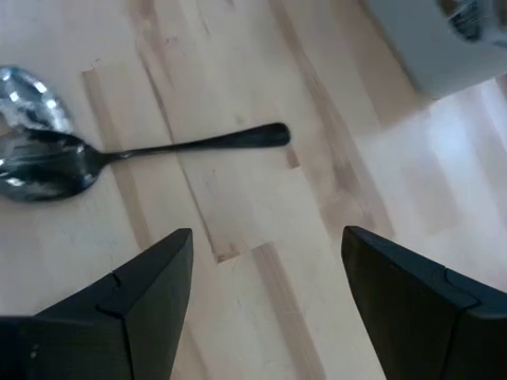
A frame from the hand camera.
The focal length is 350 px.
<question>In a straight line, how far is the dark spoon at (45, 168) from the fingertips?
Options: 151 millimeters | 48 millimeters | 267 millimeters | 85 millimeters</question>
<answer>151 millimeters</answer>
